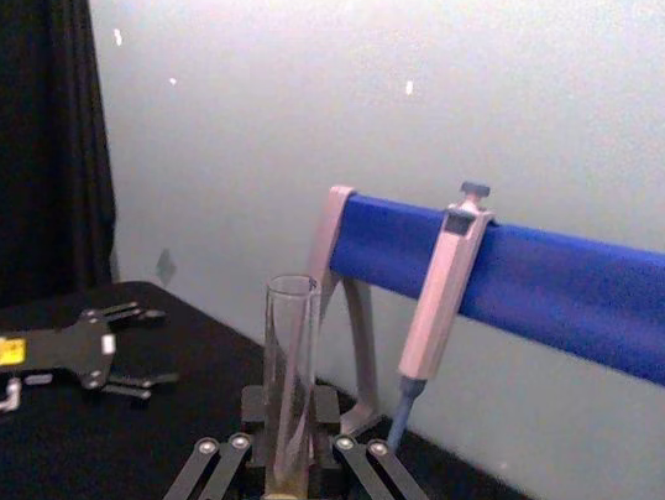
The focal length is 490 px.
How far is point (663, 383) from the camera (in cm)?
25.5
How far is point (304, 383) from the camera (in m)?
0.139
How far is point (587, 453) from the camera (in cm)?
40.8
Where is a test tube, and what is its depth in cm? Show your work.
Pixel: (292, 296)
Endpoints: (263, 385), (313, 387)
Size in the image = sqrt((313 - 263)^2 + (387 - 385)^2) = 50 px
Actual size: about 1.4 cm
Depth = focal length * actual size / size in the image = 490 * 1.4 / 50 = 13.7 cm
